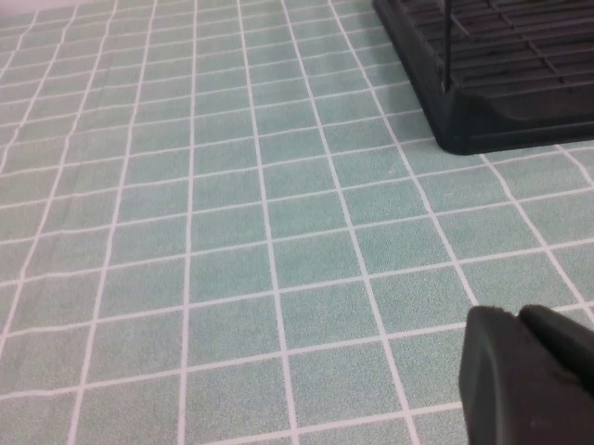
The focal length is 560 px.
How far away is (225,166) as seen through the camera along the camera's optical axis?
41.4 centimetres

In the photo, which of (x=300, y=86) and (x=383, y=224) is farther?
(x=300, y=86)

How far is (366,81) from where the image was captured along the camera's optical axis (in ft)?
1.592

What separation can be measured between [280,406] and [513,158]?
0.227m

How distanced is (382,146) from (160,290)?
19.0 centimetres

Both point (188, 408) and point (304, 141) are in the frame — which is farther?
point (304, 141)

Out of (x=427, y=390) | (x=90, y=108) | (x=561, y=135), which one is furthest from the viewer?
(x=90, y=108)

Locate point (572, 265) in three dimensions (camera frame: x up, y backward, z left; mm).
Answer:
(-19, -294, -145)

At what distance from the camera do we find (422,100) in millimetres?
433

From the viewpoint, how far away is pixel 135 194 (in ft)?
1.320

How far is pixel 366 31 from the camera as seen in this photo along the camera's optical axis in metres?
0.567

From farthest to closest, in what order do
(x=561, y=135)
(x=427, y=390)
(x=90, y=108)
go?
1. (x=90, y=108)
2. (x=561, y=135)
3. (x=427, y=390)

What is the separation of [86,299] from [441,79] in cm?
27.0

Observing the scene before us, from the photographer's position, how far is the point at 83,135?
1.571 feet

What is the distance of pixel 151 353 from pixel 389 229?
0.501 feet

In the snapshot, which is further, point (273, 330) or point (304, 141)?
point (304, 141)

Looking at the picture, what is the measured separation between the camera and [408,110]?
438mm

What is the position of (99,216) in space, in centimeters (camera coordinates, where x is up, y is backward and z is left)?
(0.9, -38.7, 13.1)

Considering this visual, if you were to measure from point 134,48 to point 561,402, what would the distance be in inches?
24.28

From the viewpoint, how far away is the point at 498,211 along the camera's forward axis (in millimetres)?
334

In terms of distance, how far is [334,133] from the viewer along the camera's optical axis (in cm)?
42.8

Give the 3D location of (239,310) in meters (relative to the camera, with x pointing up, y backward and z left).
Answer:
(-0.044, -0.304, 0.028)

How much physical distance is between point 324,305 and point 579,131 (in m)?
0.216
